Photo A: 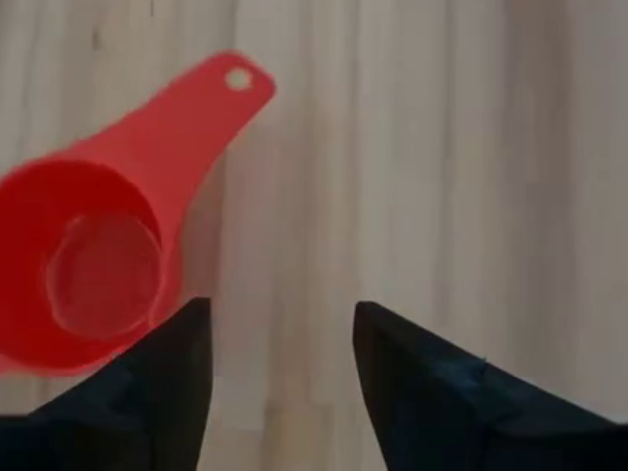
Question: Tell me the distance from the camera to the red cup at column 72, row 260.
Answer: 18.5 centimetres from the camera.

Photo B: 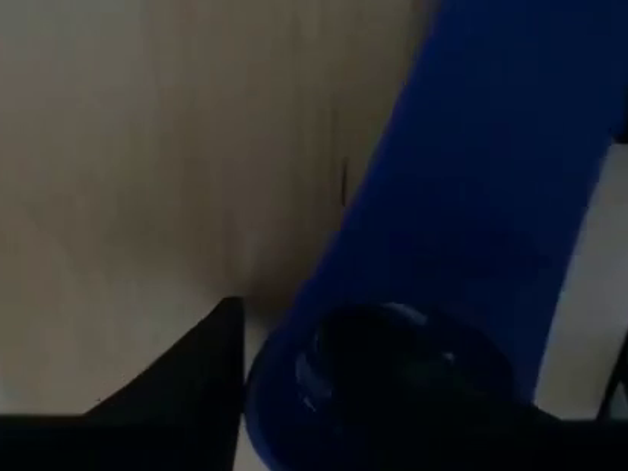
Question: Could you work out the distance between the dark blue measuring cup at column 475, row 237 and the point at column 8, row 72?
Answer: About 9.1 centimetres apart.

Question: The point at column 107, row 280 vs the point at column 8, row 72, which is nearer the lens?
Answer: I'd say the point at column 8, row 72.

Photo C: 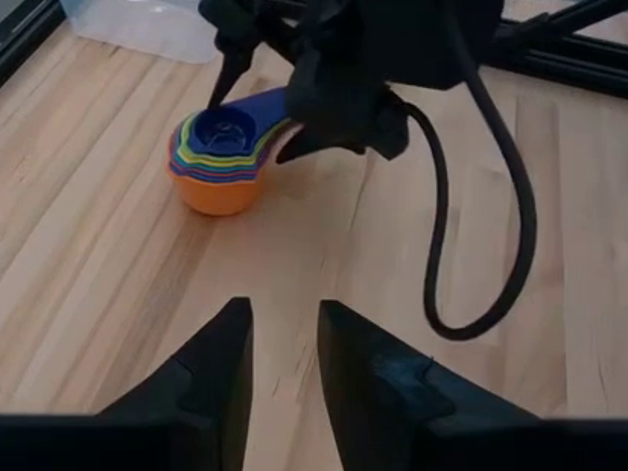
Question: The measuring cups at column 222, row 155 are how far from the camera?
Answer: Around 37.9 centimetres.

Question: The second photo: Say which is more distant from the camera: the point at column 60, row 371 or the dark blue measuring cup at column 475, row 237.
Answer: the point at column 60, row 371

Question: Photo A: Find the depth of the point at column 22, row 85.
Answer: The point at column 22, row 85 sits about 21.1 centimetres away.

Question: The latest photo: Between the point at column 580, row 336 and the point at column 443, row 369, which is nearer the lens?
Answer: Should be the point at column 443, row 369.

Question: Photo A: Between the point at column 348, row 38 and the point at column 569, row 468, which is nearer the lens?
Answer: The nearer one is the point at column 569, row 468.

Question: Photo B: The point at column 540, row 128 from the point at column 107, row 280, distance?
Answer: Around 9.0 centimetres.

